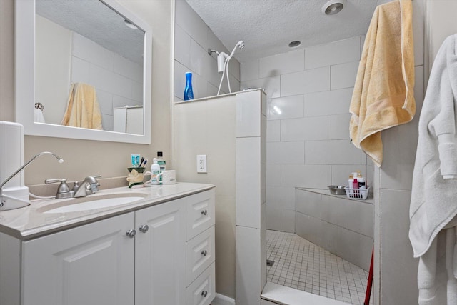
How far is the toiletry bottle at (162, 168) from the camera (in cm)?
130.6
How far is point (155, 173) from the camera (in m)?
1.217
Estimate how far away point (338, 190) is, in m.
2.127
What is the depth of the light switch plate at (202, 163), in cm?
142.3
